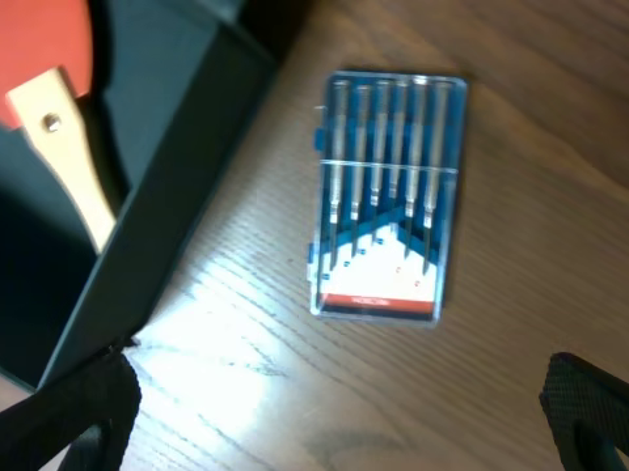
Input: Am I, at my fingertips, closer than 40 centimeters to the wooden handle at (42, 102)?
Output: Yes
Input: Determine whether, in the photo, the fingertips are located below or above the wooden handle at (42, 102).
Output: Below
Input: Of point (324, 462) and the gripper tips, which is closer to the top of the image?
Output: The gripper tips
